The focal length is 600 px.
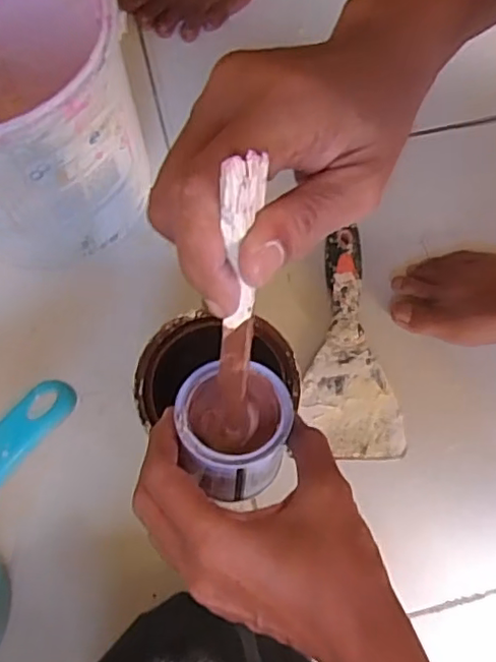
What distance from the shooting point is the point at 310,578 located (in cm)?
24.6

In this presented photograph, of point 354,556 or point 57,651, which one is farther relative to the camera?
point 57,651

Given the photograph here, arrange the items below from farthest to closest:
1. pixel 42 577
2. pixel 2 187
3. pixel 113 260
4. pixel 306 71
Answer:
pixel 113 260
pixel 42 577
pixel 2 187
pixel 306 71

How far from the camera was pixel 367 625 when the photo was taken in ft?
0.781

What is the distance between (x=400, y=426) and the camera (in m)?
0.488

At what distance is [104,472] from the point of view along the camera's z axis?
482 millimetres

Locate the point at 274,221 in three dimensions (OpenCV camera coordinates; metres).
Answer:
(0.008, -0.032, 0.179)

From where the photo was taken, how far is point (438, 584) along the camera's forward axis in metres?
0.460

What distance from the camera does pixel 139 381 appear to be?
385 mm

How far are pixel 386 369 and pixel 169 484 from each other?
284 millimetres

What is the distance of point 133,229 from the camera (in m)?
0.544

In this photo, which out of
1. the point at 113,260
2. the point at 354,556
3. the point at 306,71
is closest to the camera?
the point at 306,71

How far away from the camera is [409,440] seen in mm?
492

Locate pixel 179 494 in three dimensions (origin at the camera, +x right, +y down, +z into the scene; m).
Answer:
(-0.029, 0.072, 0.262)

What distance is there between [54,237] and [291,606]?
0.346m

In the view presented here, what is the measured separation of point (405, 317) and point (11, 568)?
0.363m

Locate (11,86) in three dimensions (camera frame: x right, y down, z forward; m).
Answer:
(-0.211, -0.218, 0.553)

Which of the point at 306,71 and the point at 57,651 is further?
the point at 57,651

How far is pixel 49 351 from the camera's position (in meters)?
0.516

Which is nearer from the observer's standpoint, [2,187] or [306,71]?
[306,71]

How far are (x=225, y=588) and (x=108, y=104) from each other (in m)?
0.305

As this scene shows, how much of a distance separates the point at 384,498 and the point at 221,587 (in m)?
0.257

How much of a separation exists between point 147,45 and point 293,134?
19.84 inches
